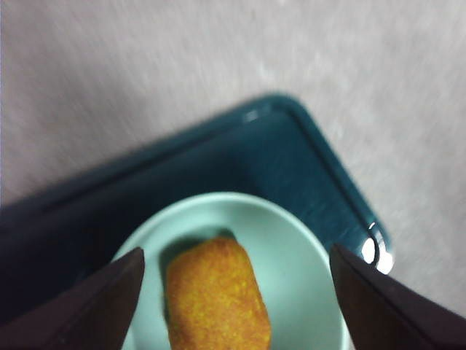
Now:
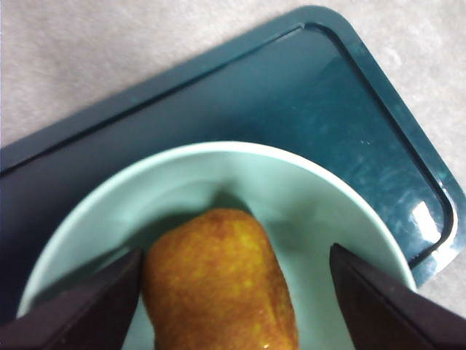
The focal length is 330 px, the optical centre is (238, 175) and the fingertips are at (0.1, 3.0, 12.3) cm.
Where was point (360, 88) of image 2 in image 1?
[312, 154]
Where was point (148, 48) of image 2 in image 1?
[158, 117]
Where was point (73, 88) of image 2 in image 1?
[100, 145]
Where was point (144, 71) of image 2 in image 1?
[155, 135]
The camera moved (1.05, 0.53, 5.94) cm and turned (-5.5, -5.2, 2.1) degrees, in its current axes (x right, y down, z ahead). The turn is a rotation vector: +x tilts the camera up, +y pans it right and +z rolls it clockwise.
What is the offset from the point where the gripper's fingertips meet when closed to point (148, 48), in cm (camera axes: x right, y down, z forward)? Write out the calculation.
Same point in image 1: (158, 117)
Lens distortion: small
With the camera's turn undone = (158, 117) rotated by (5.5, 5.2, -2.1) degrees = (185, 88)
Parallax in y = 88 - 48 = 40 px
Pixels from centre = 88 - 175 = -87 px
Depth = (focal length * move down - pixels from centre * move ahead) / parallax = (330 * 0.53 - (-87) * 5.94) / 40 = (174.9 - (-516.78)) / 40 = 691.68 / 40 = 17.3 cm
Right of the camera = (x - centre x) * depth / focal length = (148 - 238) * 17.3 / 330 = -4.7 cm
Down from the camera = (y - centre y) * depth / focal length = (48 - 175) * 17.3 / 330 = -6.7 cm
Offset = (right, down, depth) - fingertips = (-4.7, -6.7, 17.3) - (0.1, 3.0, 12.3) = (-4.8, -9.7, 5.0) cm
Would the fingertips close on that exact spot? no
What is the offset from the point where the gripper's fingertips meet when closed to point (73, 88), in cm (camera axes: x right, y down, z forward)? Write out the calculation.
Same point in image 1: (100, 145)
Lens distortion: small
With the camera's turn undone = (100, 145) rotated by (5.5, 5.2, -2.1) degrees = (131, 119)
Parallax in x = 131 - 73 = 58 px
Pixels from centre = 131 - 238 = -107 px
Depth = (focal length * move right - pixels from centre * move ahead) / parallax = (330 * 1.05 - (-107) * 5.94) / 58 = (346.5 - (-635.58)) / 58 = 982.08 / 58 = 16.9 cm
Right of the camera = (x - centre x) * depth / focal length = (73 - 238) * 16.9 / 330 = -8.4 cm
Down from the camera = (y - centre y) * depth / focal length = (88 - 175) * 16.9 / 330 = -4.5 cm
Offset = (right, down, depth) - fingertips = (-8.4, -4.5, 16.9) - (0.1, 3.0, 12.3) = (-8.5, -7.5, 4.6) cm
Would the fingertips close on that exact spot? no
